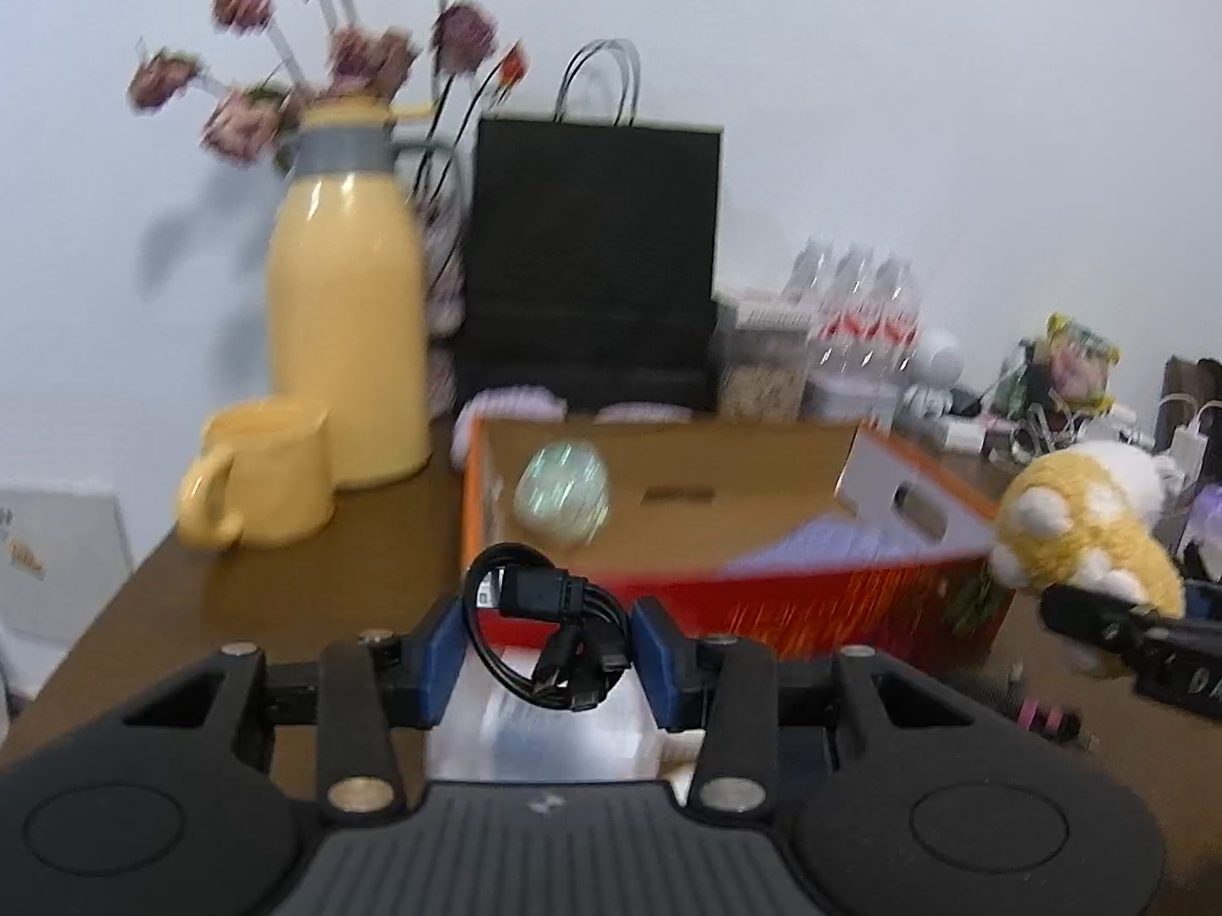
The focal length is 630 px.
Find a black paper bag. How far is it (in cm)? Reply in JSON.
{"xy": [591, 256], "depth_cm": 60.4}
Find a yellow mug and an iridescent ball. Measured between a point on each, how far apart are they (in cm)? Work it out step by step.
Yellow mug: pixel (263, 482), depth ≈ 38.8 cm
Iridescent ball: pixel (561, 493), depth ≈ 39.9 cm
Difference in the image plane ≈ 19.7 cm
Depth difference = 39.9 - 38.8 = 1.1 cm
Straight-line distance = √(difference in the image plane² + depth difference²) = √(19.7² + 1.1²) = 19.7 cm
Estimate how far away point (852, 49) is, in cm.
60.8
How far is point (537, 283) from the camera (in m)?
0.614
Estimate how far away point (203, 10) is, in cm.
55.5
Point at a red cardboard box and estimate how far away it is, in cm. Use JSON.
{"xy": [761, 599], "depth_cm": 27.1}
